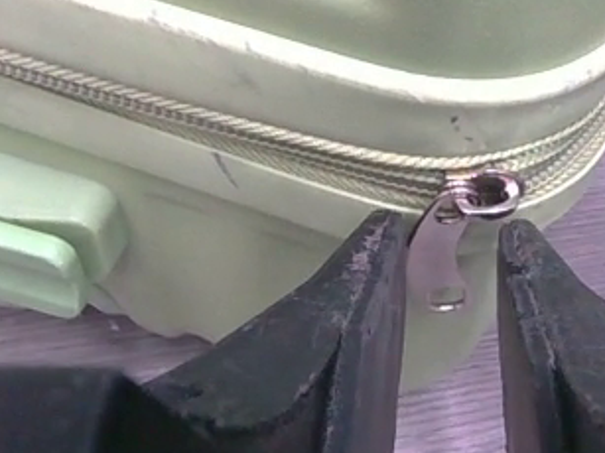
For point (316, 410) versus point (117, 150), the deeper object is point (117, 150).
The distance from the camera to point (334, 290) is 4.3 in.
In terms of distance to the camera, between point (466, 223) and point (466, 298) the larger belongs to point (466, 298).
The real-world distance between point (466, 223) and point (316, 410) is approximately 3.0 in.
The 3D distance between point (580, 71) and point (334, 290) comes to 2.1 in.
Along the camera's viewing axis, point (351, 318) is 3.9 in out.
